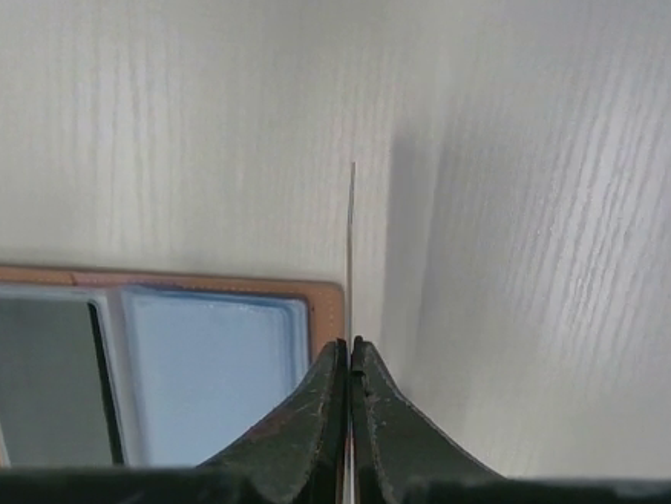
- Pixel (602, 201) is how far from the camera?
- 18.1 cm
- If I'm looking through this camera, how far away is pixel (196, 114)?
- 20.1 cm
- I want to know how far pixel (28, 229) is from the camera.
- 22.8 cm
